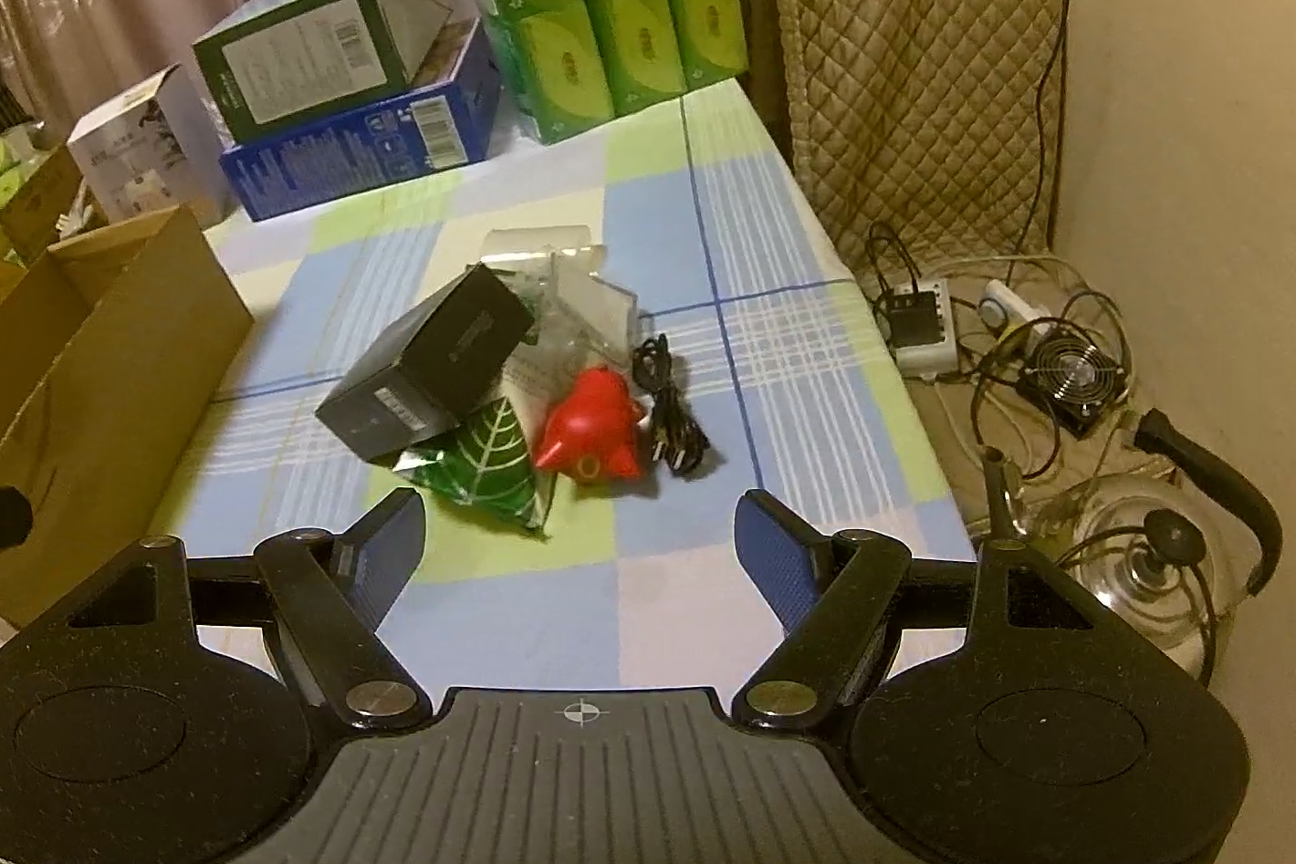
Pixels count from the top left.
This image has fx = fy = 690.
please estimate depth for the cardboard box located at <78, 397>
(Unit: centimeters) Round it. Say it as you would aloud.
thirty-five centimetres
Hey, how wide's the red figurine located at <590, 438>? (Unit: centimeters) Round it. Say it as you would aloud.
four centimetres
Please estimate how far the cardboard box located at <78, 397> lies from the red figurine located at <590, 438>. (Unit: centimeters) Round it. Say it as you would aloud.
thirty-three centimetres
Depth reading at the red figurine located at <590, 438>? (Unit: centimeters) Round it. Say it as you would aloud.
thirty-three centimetres
